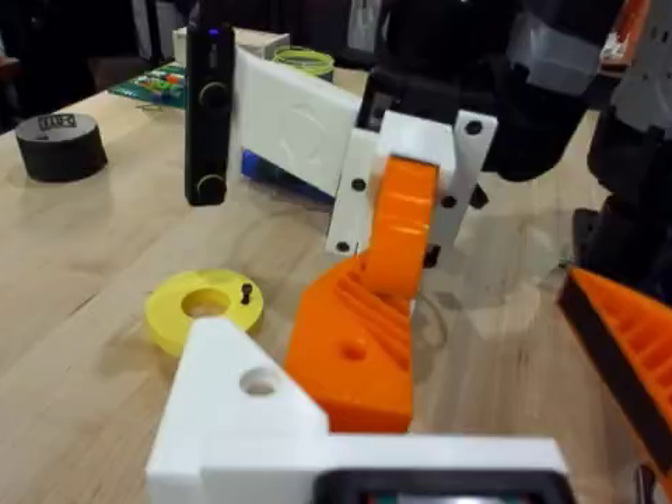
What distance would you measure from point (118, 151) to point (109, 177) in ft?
0.23

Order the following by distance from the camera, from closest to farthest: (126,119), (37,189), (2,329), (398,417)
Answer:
(398,417), (2,329), (37,189), (126,119)

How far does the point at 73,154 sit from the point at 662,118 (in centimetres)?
55.2

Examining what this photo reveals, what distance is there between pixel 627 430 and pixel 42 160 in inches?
23.26

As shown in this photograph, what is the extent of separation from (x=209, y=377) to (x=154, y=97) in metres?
0.74

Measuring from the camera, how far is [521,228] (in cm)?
55.0

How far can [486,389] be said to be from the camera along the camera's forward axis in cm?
36.4

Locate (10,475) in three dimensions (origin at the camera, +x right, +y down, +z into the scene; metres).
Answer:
(-0.185, 0.127, 0.285)

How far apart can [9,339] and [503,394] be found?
1.182ft

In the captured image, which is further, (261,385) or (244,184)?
(244,184)

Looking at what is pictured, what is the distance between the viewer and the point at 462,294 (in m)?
0.45

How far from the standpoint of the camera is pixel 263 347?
37.9 centimetres

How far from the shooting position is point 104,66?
1964 mm

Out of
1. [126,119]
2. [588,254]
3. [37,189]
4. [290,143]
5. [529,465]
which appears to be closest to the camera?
[529,465]

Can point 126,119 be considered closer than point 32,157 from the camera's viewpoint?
No

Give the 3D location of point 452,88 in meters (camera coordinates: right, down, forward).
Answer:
(0.058, -0.081, 0.254)

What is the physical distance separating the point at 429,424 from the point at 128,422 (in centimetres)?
19.4

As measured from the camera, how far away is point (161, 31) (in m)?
2.21

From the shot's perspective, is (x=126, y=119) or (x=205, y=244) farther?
(x=126, y=119)

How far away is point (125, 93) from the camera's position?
79.1 centimetres

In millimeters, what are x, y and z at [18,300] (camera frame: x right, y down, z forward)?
(-254, 39, 403)

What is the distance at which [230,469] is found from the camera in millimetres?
109

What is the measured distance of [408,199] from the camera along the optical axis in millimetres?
184
